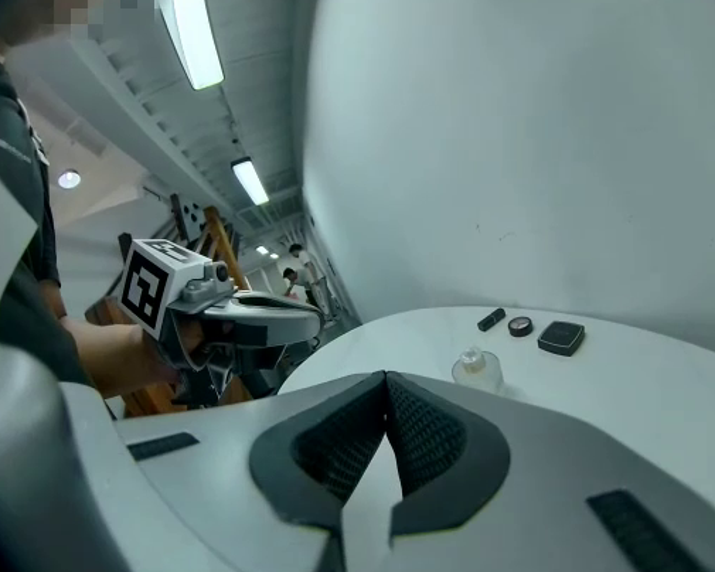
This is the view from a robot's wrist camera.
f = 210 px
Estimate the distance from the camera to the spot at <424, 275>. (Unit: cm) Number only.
82.0
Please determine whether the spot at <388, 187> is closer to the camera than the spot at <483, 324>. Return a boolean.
False
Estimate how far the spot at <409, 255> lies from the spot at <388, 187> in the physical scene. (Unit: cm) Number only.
28.6
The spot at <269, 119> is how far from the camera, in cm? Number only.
169.7
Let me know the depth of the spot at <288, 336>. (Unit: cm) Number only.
19.1
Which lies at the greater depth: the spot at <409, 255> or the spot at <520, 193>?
spot at <409, 255>
